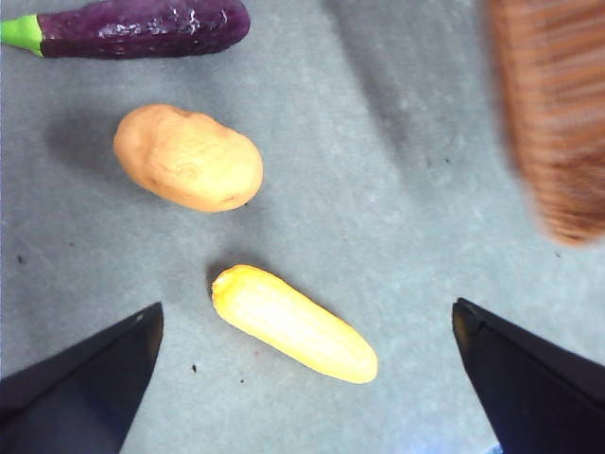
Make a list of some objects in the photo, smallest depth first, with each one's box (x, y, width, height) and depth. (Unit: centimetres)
brown potato: [113, 104, 150, 108], 26.2 cm
yellow zucchini: [212, 265, 165, 119], 27.4 cm
purple eggplant: [1, 0, 250, 59], 28.8 cm

